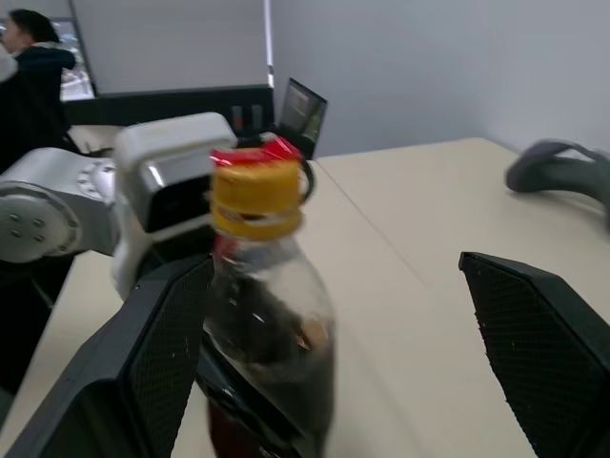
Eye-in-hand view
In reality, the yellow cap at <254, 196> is 25mm wide.
